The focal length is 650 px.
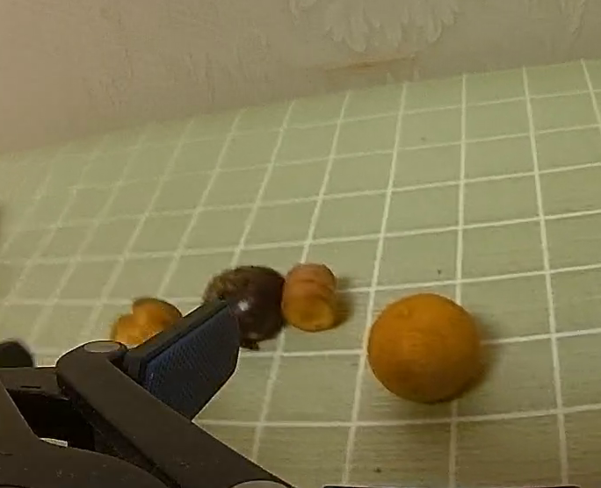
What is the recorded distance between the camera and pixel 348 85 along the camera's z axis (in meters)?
0.443

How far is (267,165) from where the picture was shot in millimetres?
384

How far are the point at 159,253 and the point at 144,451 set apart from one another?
0.944ft

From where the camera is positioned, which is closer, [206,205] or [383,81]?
[206,205]

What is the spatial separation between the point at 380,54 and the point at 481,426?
28.0 centimetres

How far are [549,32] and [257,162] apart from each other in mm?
204

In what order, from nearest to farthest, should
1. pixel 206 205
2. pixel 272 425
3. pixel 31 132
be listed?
pixel 272 425
pixel 206 205
pixel 31 132

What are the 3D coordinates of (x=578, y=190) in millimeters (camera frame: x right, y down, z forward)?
(129, -23, 287)

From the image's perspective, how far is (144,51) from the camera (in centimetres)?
46.2

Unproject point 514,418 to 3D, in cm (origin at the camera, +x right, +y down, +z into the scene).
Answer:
(7.2, 6.3, 21.6)

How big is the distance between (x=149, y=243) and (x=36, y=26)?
0.754ft

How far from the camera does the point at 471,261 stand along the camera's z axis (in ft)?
0.913

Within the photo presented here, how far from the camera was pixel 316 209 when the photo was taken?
0.340 m

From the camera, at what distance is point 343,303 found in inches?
11.24

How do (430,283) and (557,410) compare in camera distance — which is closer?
(557,410)

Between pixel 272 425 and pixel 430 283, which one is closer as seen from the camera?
pixel 272 425

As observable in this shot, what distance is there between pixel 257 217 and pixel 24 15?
0.909 ft

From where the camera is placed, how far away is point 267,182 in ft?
1.222

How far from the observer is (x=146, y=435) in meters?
0.077

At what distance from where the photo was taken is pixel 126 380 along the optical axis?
90mm

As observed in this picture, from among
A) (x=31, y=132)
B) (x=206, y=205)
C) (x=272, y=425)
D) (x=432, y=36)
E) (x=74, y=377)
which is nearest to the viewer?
(x=74, y=377)

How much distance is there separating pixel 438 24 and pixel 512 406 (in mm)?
269

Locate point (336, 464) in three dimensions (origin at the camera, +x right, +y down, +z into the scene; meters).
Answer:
(0.010, 0.079, 0.228)
